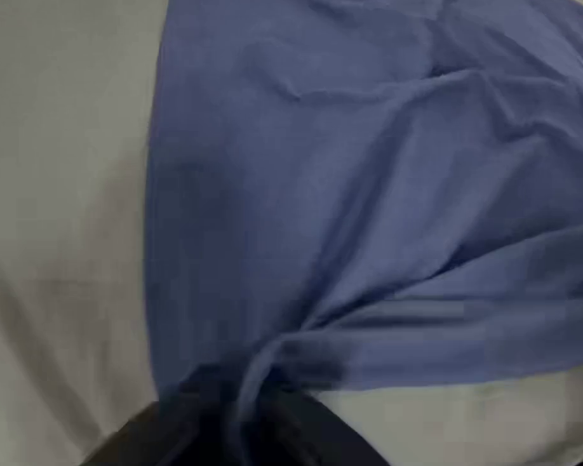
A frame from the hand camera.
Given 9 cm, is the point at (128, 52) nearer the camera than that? no
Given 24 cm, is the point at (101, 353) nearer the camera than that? yes
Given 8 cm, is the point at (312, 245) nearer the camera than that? no
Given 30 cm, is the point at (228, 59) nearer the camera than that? yes
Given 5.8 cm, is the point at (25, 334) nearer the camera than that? no
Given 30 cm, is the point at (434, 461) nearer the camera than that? yes
